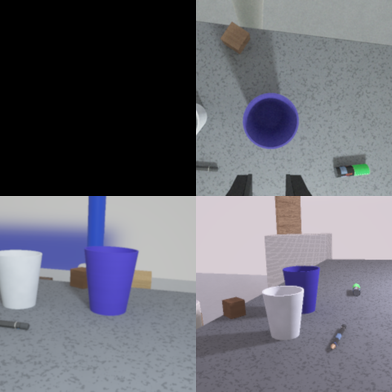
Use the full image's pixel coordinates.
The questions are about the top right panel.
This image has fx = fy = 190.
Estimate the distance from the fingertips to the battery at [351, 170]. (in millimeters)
around 373 millimeters
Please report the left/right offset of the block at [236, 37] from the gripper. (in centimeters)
left: 6.4 centimeters
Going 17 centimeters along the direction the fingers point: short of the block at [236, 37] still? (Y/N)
Y
